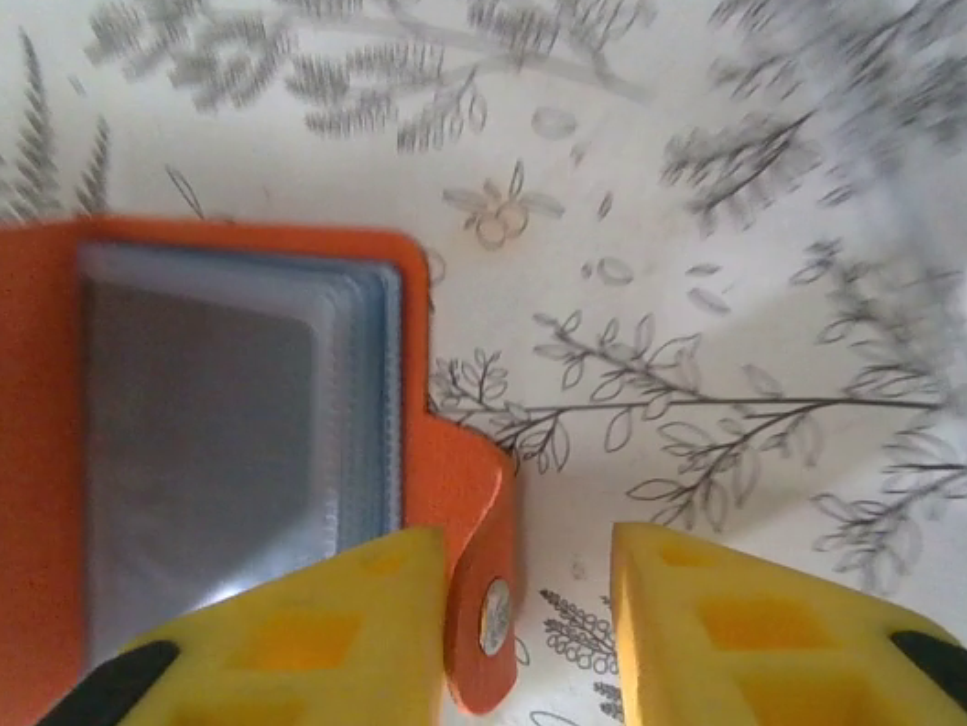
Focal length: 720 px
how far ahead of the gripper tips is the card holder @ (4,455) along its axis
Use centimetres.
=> Roughly 3.1 centimetres ahead of the tips.
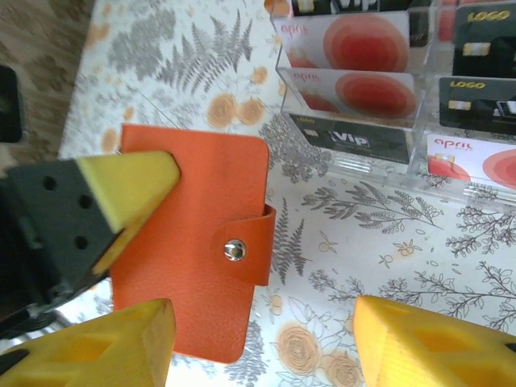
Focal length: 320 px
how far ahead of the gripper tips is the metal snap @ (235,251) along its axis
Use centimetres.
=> Roughly 4.6 centimetres ahead of the tips.
